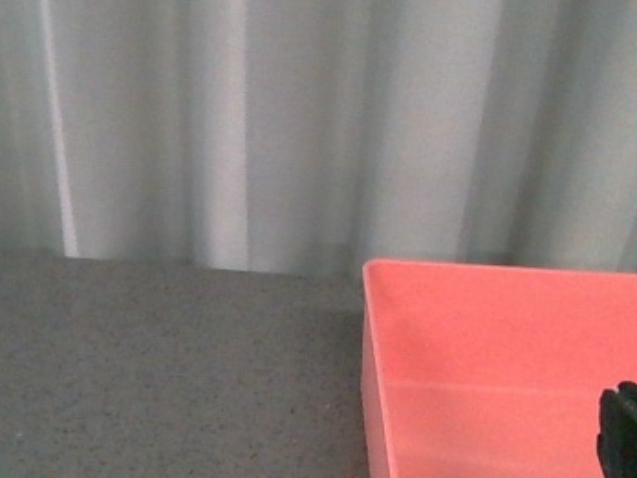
Q1. Can you estimate how far the point at <484, 447> is from the point at <601, 246> (cm)? Leave out the unit.
A1. 25.5

Q2. please estimate depth for the point at <277, 475>
Measure in cm. Leave out the unit.
A2. 47.1

Q3. Based on this photo, what's the distance between the point at <485, 248> and the point at <277, 475> (cm)? Leave out the unit.
A3. 33.9

